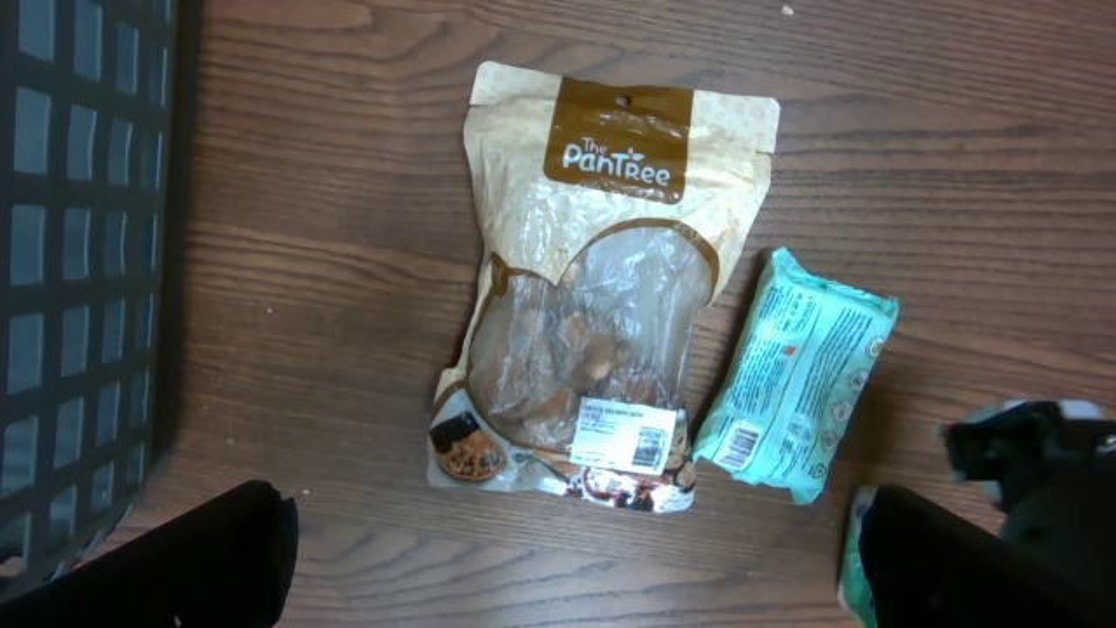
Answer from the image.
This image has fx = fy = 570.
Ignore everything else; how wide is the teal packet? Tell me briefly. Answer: For the teal packet, the width is 7.1 cm.
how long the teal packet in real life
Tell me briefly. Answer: At full length, the teal packet measures close to 11.6 cm.
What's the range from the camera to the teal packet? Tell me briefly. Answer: In camera coordinates, the teal packet has a depth of 29.2 cm.
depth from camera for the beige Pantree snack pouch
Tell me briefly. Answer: The z-distance from the camera to the beige Pantree snack pouch is 28.0 cm.
